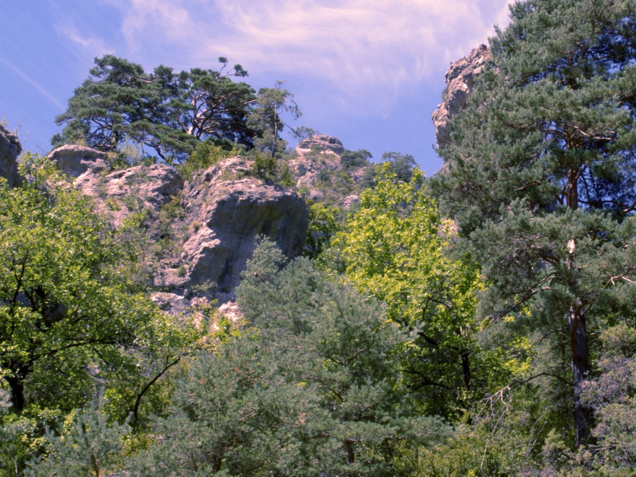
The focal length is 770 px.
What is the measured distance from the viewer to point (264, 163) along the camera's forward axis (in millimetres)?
42049

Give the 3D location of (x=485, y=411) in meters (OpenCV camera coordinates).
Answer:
(4.29, 4.43, 19.46)

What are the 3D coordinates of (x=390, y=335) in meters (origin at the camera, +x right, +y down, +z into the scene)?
(1.83, 2.43, 19.24)

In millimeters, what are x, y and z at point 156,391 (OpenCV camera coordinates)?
(-5824, 5541, 28280)

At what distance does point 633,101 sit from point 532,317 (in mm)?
6810

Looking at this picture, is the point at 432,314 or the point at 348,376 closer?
the point at 348,376

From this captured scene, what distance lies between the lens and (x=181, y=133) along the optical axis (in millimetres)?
53095

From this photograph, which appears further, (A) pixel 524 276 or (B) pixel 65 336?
(B) pixel 65 336

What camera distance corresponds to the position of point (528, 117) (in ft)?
63.8

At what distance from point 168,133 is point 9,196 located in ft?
83.9

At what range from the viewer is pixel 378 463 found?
57.7 ft

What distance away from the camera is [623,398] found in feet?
54.4

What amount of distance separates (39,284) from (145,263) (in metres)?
13.7

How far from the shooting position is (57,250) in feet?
81.4

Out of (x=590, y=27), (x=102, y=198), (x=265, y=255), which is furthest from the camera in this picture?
(x=102, y=198)

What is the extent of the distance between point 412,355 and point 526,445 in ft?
19.4

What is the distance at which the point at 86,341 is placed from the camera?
79.8ft

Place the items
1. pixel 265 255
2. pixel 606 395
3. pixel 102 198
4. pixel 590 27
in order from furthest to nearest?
pixel 102 198 > pixel 265 255 > pixel 590 27 > pixel 606 395

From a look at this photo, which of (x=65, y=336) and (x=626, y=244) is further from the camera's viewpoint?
(x=65, y=336)

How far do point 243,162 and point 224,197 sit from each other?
3349 millimetres

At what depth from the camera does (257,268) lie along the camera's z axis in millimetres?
32082

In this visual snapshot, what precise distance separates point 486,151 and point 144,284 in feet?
65.4

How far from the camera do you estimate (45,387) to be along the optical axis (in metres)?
23.4
